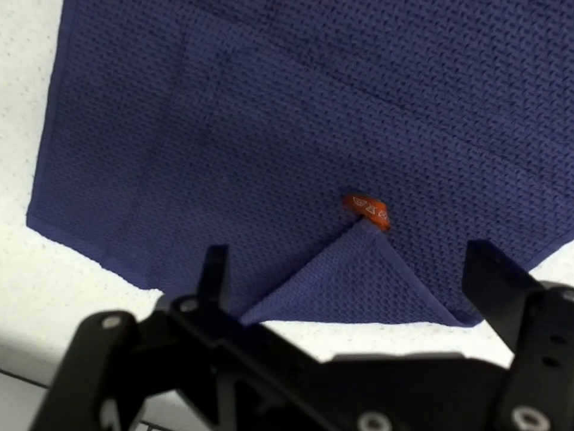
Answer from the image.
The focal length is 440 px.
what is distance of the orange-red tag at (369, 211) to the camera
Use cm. 28.5
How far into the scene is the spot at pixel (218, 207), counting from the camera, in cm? 31.1
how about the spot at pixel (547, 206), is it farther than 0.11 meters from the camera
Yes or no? yes
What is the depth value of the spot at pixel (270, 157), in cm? 28.2
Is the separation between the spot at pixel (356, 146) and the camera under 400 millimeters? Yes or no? yes
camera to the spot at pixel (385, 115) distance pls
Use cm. 25.3
